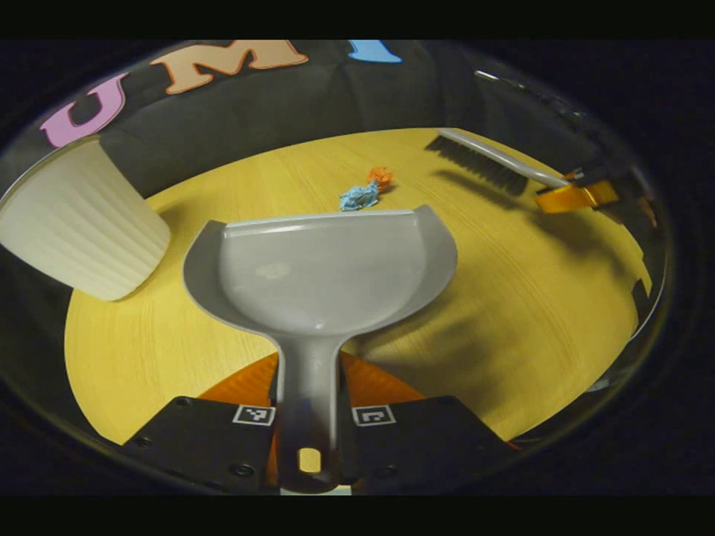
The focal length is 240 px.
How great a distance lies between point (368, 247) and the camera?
0.193 metres

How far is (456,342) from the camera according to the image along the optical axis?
0.173 meters

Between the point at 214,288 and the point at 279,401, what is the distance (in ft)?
0.381

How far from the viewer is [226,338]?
0.176m

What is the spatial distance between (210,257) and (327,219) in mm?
107

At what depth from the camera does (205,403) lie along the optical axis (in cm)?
6.1

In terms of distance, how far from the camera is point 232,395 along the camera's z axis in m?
0.078

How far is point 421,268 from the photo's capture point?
18.4 cm

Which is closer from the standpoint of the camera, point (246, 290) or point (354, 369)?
point (354, 369)

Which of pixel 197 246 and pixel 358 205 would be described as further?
pixel 358 205

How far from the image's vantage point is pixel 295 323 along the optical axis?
0.518 feet

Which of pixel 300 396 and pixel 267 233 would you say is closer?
pixel 300 396

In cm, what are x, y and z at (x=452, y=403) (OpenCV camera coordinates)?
(4.0, 5.9, 7.3)

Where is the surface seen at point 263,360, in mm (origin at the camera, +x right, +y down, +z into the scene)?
(-51, 60, 116)

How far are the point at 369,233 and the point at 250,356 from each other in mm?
155

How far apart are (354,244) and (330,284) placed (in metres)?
0.044

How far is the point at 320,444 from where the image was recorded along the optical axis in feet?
0.248
